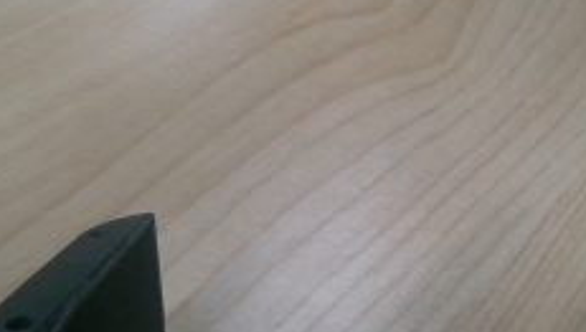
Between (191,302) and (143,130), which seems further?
(143,130)

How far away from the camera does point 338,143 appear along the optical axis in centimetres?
13.8

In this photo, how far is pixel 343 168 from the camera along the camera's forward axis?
0.134 metres

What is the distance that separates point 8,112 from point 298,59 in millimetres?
75

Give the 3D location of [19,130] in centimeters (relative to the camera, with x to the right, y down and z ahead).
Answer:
(-6.7, -0.8, 14.0)

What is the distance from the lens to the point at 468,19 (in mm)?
163

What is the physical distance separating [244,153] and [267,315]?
4.1 centimetres

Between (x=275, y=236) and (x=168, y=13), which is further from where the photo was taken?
(x=168, y=13)

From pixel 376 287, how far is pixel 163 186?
5.5cm

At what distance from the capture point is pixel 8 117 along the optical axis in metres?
0.142

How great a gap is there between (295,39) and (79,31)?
59 millimetres

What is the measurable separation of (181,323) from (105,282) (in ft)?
0.140

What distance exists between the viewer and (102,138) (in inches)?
5.46

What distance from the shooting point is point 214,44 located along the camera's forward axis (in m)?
0.156

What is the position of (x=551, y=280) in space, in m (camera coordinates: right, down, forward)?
(0.058, 0.025, 0.118)

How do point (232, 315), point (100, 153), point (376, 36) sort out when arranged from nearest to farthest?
point (232, 315) → point (100, 153) → point (376, 36)

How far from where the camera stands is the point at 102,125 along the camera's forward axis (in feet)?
0.462

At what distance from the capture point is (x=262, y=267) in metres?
0.120

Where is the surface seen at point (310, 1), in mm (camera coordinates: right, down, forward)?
(5, -48, 166)

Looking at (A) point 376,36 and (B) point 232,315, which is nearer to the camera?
(B) point 232,315

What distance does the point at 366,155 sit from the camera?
136mm

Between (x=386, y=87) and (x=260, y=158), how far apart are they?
4.0cm

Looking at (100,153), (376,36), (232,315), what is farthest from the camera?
(376,36)
